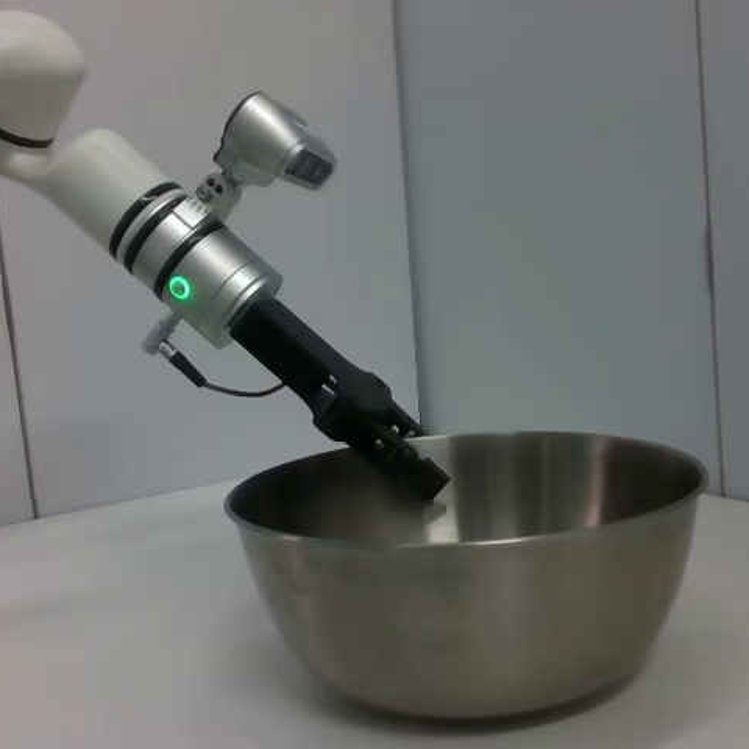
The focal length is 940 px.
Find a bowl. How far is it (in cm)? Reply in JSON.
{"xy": [475, 587], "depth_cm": 35.0}
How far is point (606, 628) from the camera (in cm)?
36.9
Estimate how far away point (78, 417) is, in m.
0.83
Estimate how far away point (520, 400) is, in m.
0.89
